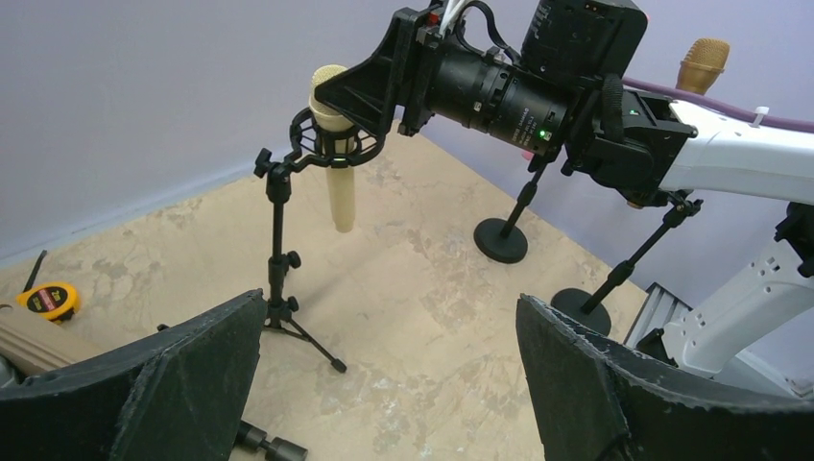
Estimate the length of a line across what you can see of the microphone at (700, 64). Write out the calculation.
Actual size: about 4.7 cm
Edge pixels: (684, 60), (723, 71)
Apparent size = sqrt((723 - 684)^2 + (71 - 60)^2) = 41 px
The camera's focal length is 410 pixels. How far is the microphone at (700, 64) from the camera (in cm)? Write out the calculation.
Distance = focal length * actual size / apparent size = 410 * 4.7 / 41 = 47.0 cm
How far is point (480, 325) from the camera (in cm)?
67.3
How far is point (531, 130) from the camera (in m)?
0.302
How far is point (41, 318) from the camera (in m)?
0.350
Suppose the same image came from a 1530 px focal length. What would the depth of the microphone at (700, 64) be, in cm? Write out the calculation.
Distance = focal length * actual size / apparent size = 1530 * 4.7 / 41 = 175.4 cm
